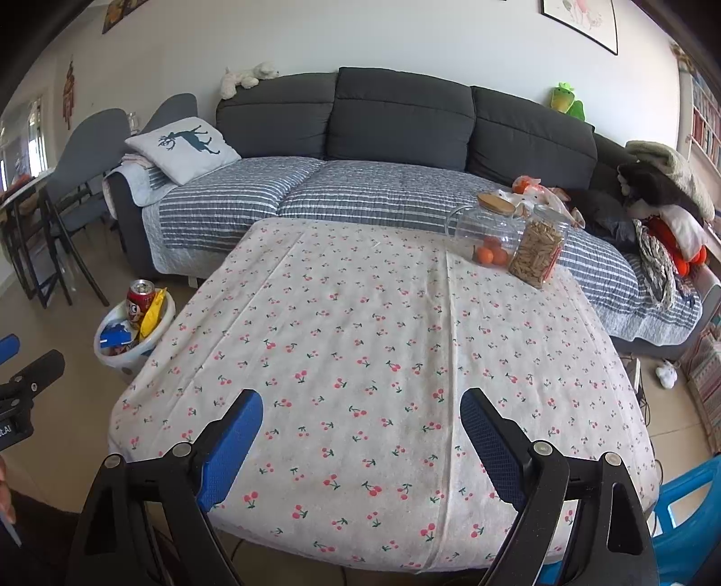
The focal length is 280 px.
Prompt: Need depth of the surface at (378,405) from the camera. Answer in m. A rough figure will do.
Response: Roughly 0.29 metres.

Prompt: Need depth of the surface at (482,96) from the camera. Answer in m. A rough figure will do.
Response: Roughly 0.83 metres.

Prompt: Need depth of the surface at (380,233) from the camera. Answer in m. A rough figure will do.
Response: Roughly 0.58 metres.

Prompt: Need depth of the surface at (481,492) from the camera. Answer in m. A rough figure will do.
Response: Roughly 0.21 metres.

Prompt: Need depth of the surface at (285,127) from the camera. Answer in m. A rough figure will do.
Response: Roughly 0.93 metres.

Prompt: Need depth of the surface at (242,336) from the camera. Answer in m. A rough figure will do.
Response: Roughly 0.35 metres.

